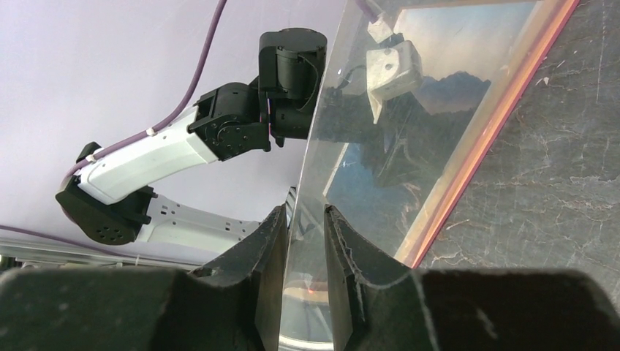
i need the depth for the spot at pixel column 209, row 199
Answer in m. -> 0.868 m.
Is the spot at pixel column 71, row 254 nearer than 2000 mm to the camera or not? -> Yes.
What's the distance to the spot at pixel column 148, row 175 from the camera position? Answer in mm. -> 398 mm.
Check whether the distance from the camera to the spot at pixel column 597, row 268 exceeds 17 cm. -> Yes.
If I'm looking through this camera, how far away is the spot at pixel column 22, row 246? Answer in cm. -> 74.1 cm.
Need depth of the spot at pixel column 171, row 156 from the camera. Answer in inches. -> 14.9 in.
